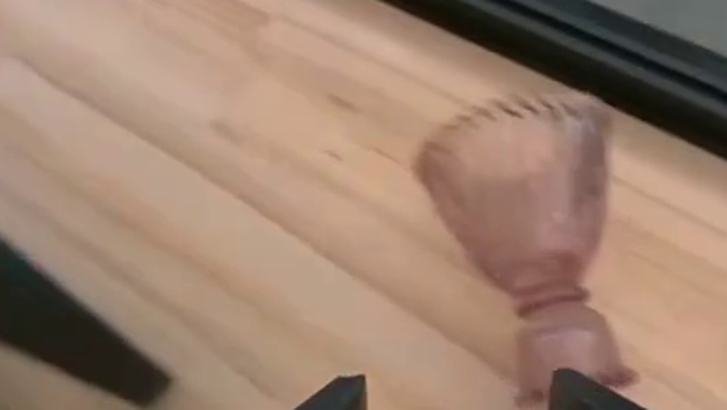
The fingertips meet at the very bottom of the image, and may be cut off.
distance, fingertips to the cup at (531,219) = 0.10 meters.
